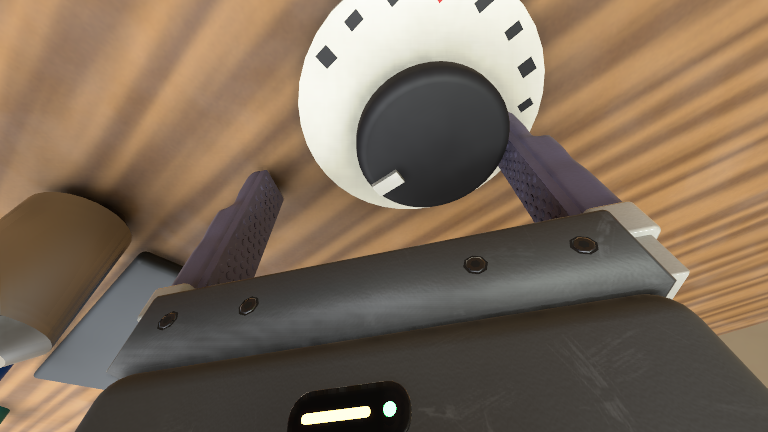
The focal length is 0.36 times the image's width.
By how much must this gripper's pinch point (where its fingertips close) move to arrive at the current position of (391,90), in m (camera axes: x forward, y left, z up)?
(-0.052, -0.006, 0.013)

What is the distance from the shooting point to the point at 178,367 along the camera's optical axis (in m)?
0.06

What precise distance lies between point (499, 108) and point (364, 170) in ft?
0.18

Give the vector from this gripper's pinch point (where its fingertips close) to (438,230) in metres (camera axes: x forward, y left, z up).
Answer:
(0.046, -0.040, -0.038)

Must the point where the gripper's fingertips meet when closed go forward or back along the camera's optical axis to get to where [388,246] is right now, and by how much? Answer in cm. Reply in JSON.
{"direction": "forward", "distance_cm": 5.3}

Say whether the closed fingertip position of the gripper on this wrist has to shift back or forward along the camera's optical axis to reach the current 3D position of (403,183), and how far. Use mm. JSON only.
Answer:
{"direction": "back", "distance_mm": 27}

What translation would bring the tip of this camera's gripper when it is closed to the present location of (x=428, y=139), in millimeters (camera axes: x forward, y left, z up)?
(-40, -20, 0)

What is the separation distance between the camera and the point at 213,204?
0.549 feet

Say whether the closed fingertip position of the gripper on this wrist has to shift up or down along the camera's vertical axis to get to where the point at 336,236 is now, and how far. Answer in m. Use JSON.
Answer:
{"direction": "down", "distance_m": 0.042}

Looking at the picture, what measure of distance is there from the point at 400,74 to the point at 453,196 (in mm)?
55

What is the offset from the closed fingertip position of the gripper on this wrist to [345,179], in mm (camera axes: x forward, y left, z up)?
(5, 17, -9)

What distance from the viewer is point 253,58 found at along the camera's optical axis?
0.12 m

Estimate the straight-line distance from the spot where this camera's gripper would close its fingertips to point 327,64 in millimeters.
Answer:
50

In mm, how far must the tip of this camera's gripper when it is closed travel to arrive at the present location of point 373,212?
40

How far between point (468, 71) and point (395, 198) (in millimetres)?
55

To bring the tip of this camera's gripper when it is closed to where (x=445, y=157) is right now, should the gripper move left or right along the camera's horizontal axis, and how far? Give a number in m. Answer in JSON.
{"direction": "right", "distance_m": 0.028}

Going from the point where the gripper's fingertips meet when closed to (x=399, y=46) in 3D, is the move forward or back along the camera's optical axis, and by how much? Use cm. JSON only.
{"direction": "back", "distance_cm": 3.5}

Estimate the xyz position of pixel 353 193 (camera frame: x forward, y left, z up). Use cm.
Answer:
(16.2, 1.7, 1.2)

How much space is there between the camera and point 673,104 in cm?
14.7

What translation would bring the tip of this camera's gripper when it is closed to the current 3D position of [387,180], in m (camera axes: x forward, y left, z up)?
(-0.032, -0.005, -0.014)
